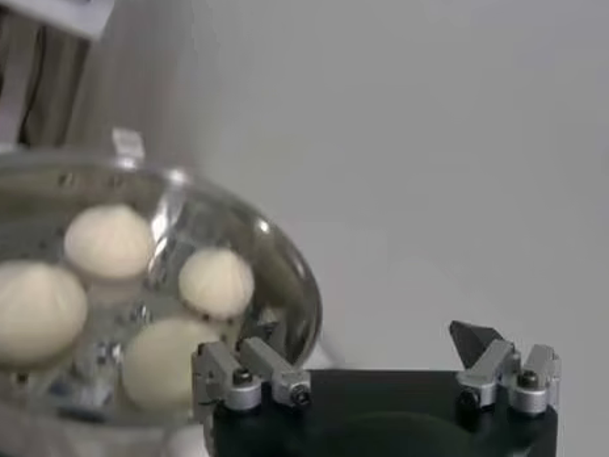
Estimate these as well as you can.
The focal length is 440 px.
Between the point at (420, 4) and the point at (557, 160), what's closest to the camera?
the point at (557, 160)

Between the point at (424, 65) and the point at (327, 248), what's closest to the camera?
the point at (424, 65)

Between the point at (232, 238) and the point at (412, 272), what's closest to the camera?
the point at (232, 238)

How far apart, point to point, are the point at (557, 160) and the point at (461, 193) in centimeters?
12.3 centimetres

Please compute the straight-line distance between the point at (327, 248) and the point at (232, 238). Give it in centimeters.
28.1 centimetres

What is the distance between the point at (412, 272) and the point at (420, 4), measured point to point in centimeters?
38.8 centimetres

the camera and the point at (461, 193) less than 20 centimetres apart?
no

